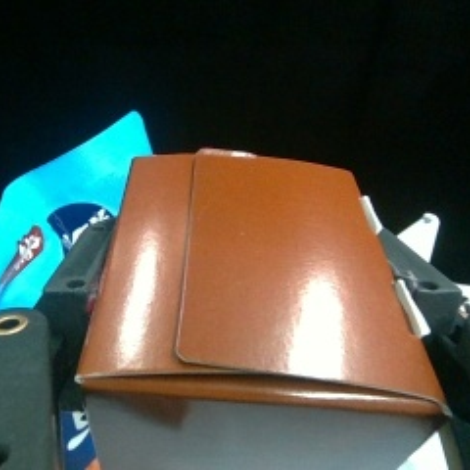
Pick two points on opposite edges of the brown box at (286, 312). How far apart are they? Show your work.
Physical size ≈ 5.4 cm
Opposite edges: (94, 312), (402, 312)
Size in pixels = 402 − 94 = 308 px
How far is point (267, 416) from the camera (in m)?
0.067
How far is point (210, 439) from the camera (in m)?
0.073
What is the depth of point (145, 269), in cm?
8.0
